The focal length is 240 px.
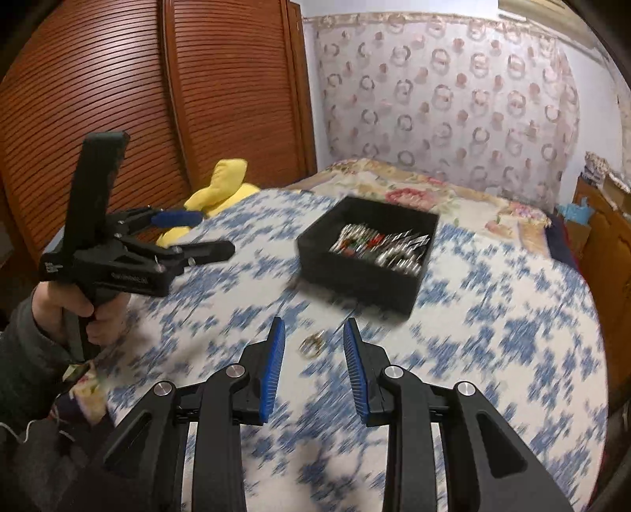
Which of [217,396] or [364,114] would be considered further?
[364,114]

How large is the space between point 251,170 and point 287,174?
0.285 metres

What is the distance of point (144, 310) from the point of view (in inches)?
10.34

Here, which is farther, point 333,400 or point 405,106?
point 405,106

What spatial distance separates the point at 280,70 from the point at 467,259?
4.222 feet

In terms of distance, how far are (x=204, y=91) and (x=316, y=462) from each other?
1.094 meters

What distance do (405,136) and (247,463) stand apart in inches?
86.92

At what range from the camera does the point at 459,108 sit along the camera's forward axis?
52.97 inches

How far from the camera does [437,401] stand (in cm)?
6.3

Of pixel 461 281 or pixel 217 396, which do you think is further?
pixel 461 281

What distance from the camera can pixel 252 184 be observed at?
111.2cm

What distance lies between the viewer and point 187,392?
2.64 inches

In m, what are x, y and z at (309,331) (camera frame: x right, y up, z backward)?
(-0.005, -0.062, -0.225)

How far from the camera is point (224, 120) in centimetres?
84.4

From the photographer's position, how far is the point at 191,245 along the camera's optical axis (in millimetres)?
158

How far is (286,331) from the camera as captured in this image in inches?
8.94

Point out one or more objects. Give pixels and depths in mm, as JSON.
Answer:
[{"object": "black open box", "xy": [355, 272], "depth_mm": 224}, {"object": "yellow plush toy", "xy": [221, 185], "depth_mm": 656}]

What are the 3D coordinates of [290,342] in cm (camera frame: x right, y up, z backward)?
(-2.3, -7.1, -21.7)
